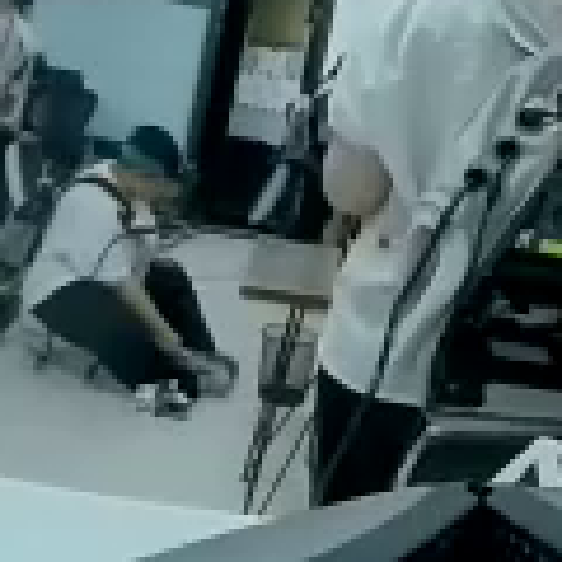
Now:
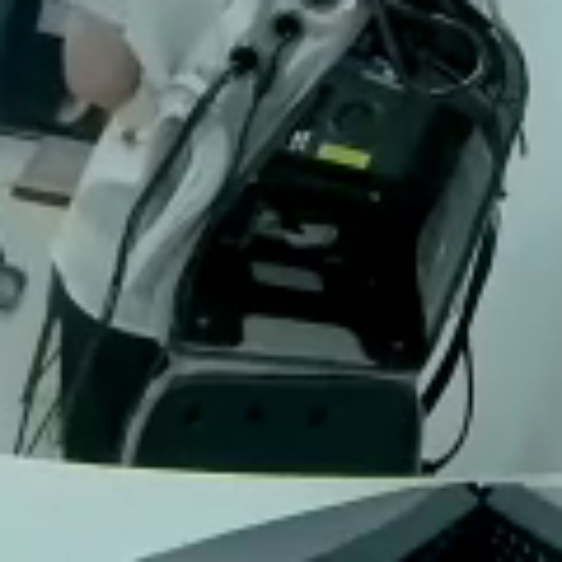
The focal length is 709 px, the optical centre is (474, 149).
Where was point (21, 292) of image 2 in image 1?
[234, 379]
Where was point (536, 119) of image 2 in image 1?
out of view
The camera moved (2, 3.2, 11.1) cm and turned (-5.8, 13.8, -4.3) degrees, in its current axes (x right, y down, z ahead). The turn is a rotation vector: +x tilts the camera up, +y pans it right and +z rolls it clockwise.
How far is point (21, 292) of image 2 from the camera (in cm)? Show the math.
Match in image 1: (234, 379)
Lens distortion: too large to triangulate
Depth ≈ 222.1 cm
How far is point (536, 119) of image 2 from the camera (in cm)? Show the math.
Match in image 1: out of view, so can't triangulate
Depth ≈ 155.6 cm
